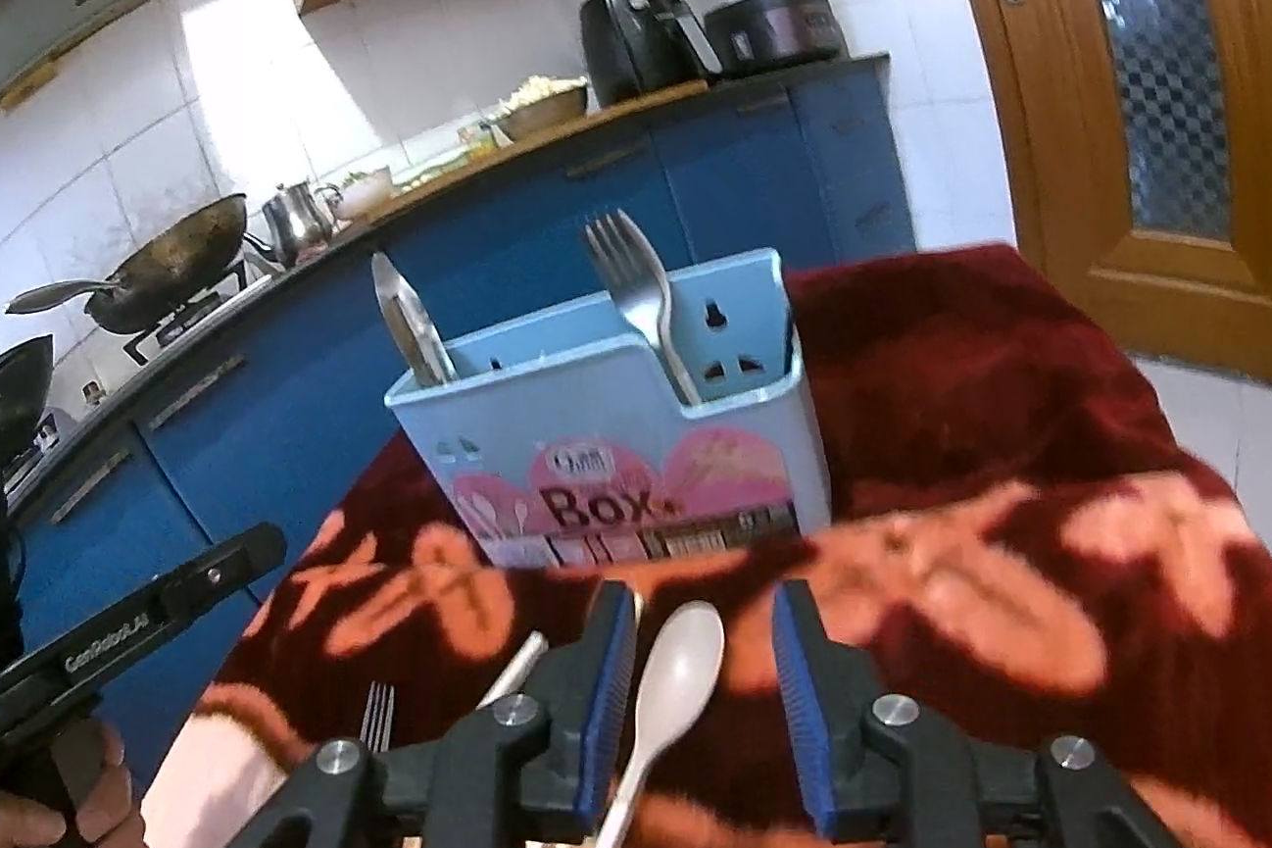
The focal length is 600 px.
Tell me if the light blue utensil box near (563, 448) is wider than 50 mm. (Y/N)
=> Y
The white spoon near (689, 647) — depth in millimeters?
=> Approximately 208 mm
Let me know the depth of the fork near (624, 258). Report lengths in millimeters.
=> Approximately 256 mm
Looking at this photo, what's the depth of the light blue utensil box near (563, 448) in millimeters?
=> Approximately 247 mm
